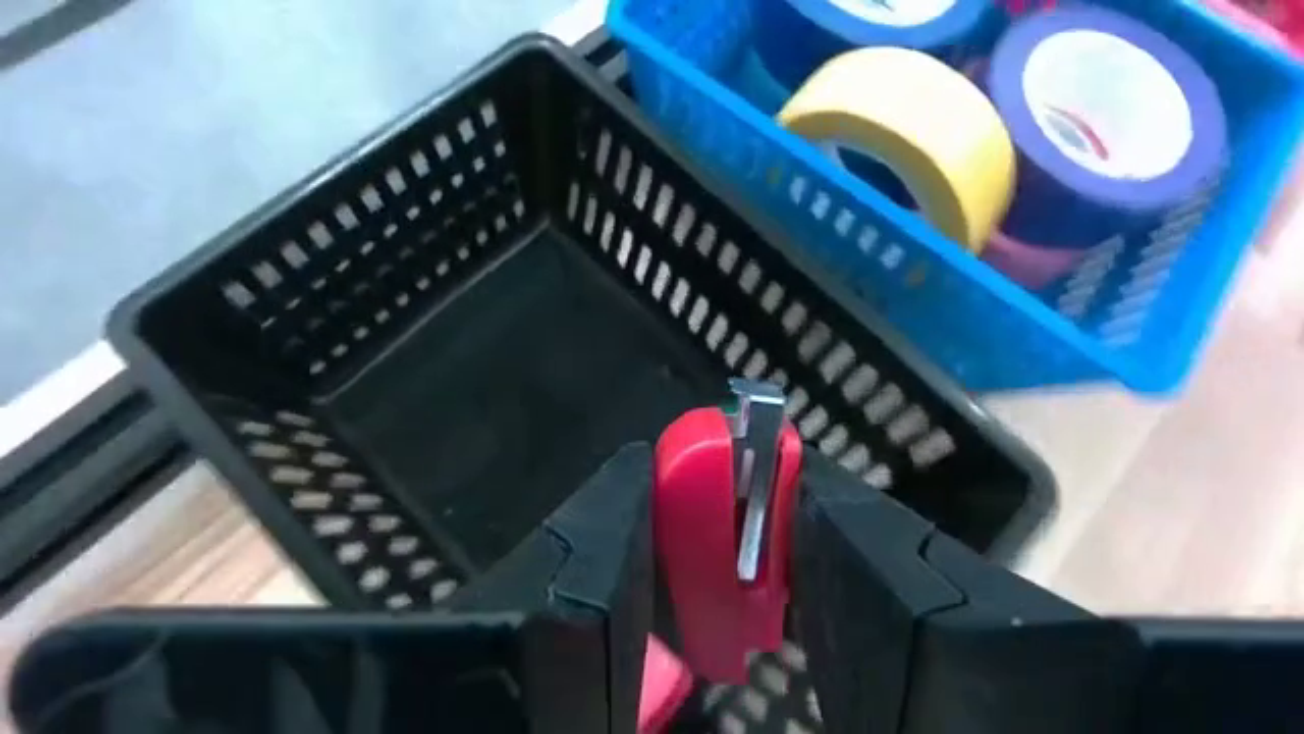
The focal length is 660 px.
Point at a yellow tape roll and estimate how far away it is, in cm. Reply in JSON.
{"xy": [885, 100], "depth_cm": 14.7}
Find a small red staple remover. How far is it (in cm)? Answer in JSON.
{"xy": [726, 449], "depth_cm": 8.8}
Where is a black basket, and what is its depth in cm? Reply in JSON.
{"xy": [504, 292], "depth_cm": 18.7}
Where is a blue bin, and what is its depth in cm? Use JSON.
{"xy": [1115, 325], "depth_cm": 15.3}
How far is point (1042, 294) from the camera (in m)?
0.180
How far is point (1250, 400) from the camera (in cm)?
20.1
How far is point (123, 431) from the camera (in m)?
0.152
